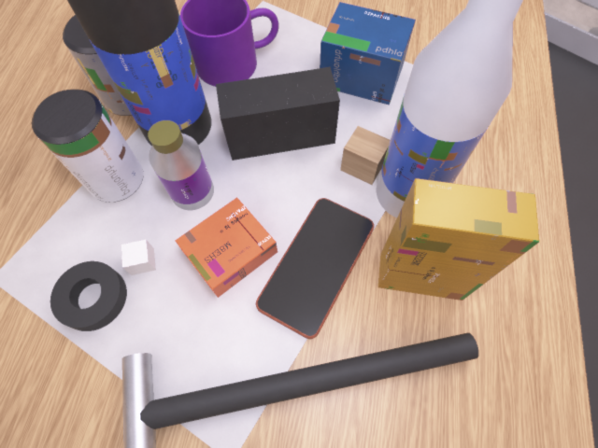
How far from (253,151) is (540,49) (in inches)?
17.19

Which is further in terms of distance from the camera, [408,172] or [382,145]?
[382,145]

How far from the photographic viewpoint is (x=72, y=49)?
17.91 inches

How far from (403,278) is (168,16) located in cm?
32.8

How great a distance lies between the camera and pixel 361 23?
19.94 inches

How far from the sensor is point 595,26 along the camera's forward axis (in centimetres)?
182.1

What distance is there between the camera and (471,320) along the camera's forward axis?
1.411 feet

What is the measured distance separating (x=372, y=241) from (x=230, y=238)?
158 mm

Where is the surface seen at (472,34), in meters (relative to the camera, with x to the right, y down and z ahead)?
(0.115, -0.126, 0.275)

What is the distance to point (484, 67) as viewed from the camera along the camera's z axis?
28.6 centimetres

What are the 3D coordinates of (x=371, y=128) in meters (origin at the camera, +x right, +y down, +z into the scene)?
(0.093, -0.122, 0.533)

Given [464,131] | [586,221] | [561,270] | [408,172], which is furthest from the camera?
[586,221]

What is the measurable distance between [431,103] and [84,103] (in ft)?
1.042

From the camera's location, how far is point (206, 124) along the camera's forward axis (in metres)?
0.520

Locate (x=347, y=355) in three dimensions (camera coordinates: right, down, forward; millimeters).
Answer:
(48, 131, 417)

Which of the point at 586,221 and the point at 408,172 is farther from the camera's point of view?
the point at 586,221

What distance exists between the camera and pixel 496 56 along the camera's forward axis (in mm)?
282

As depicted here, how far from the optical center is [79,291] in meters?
0.442

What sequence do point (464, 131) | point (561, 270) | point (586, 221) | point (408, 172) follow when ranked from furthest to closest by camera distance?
point (586, 221), point (561, 270), point (408, 172), point (464, 131)

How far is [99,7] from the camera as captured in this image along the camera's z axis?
336mm

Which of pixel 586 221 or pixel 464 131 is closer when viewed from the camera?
pixel 464 131

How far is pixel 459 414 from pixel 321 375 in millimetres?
137

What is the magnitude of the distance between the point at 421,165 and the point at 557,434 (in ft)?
0.913
